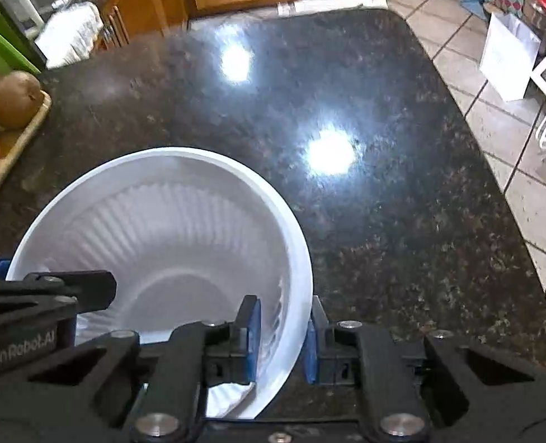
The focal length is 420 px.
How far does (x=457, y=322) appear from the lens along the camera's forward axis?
0.726 ft

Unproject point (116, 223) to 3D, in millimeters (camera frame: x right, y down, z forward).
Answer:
(-71, 1, 182)

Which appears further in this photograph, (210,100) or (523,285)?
(210,100)

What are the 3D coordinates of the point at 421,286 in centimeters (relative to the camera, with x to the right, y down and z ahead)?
(8.8, 4.0, 23.7)

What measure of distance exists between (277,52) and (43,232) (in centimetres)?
29.1

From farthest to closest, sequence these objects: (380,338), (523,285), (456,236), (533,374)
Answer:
1. (456,236)
2. (523,285)
3. (380,338)
4. (533,374)

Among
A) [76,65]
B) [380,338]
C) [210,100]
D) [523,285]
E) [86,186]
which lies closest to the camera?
[380,338]

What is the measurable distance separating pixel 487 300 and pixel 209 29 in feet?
1.238

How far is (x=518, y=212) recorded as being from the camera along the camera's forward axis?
4.373ft

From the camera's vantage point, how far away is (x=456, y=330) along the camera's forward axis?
21.9 cm

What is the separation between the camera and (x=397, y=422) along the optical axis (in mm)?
56

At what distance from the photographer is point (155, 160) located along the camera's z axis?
0.169 metres

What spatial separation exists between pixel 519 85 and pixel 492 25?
29.8 centimetres

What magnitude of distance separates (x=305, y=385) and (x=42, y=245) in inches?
5.95

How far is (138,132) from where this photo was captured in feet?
1.116

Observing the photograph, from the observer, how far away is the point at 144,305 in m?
0.190

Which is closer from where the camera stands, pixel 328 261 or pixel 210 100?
pixel 328 261

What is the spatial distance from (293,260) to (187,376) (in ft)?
0.232

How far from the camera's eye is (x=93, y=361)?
0.081 metres

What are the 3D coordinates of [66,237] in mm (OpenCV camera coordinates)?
(-92, 8, 170)

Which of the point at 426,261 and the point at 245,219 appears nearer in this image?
the point at 245,219

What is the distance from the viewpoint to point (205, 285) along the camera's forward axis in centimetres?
19.1
